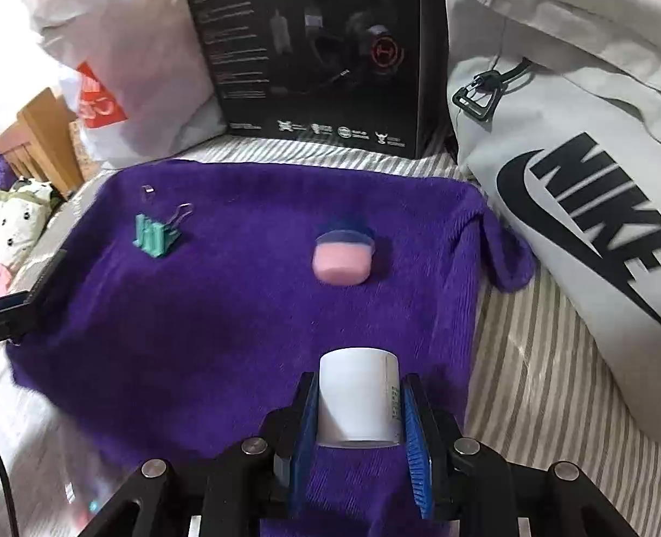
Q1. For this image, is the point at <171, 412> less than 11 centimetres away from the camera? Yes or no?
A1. no

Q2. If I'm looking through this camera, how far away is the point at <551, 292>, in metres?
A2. approx. 0.18 metres

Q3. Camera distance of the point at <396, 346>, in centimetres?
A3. approx. 17 centimetres

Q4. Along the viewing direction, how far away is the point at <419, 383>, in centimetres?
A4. approx. 10 centimetres

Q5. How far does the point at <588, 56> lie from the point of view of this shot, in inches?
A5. approx. 4 inches

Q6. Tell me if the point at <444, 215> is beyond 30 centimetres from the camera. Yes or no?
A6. no

